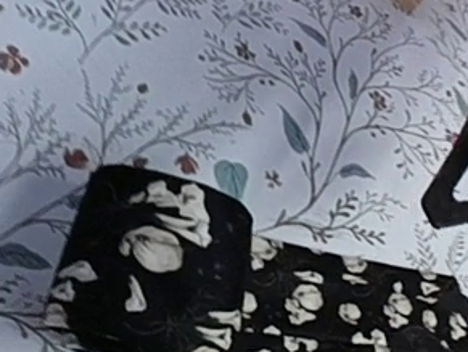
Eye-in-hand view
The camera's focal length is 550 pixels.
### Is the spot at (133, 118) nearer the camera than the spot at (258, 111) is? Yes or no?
Yes.

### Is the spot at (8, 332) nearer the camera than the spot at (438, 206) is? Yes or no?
Yes.

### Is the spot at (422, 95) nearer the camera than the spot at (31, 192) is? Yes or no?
No.

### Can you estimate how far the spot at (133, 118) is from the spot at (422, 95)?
24.2 cm.

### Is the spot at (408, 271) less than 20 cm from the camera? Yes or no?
No.

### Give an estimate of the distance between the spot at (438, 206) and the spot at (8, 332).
17.8 cm.

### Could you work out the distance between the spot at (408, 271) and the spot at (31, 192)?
20.6 cm.

